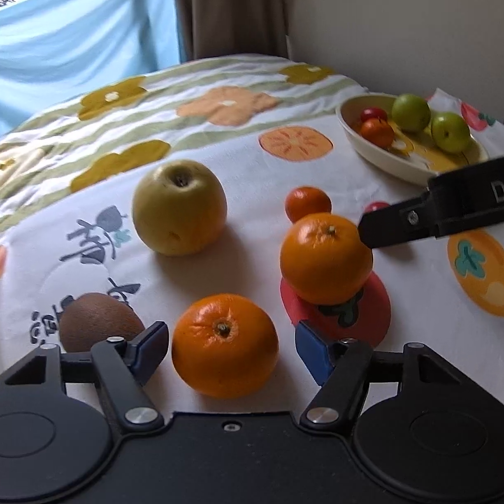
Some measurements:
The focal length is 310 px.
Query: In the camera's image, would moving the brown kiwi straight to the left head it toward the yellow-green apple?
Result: no
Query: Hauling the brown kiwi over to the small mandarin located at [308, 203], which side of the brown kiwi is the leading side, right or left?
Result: right
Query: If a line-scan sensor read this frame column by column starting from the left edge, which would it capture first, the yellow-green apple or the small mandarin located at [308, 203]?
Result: the yellow-green apple
